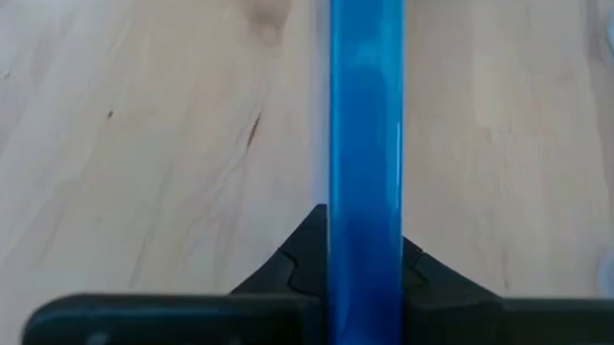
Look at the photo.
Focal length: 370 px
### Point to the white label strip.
No white label strip in view, so I can't say.

### From where the camera sits, does the spot at pixel <302, 271> lie nearer than the spot at pixel <137, 260>? Answer yes or no.
yes

### What's the range from the camera to the spot at pixel <9, 305> (inches)?
approx. 6.4 inches

### Give me the range from the camera to the blue strip at <366, 78>. Report lengths in inches.
approx. 2.1 inches

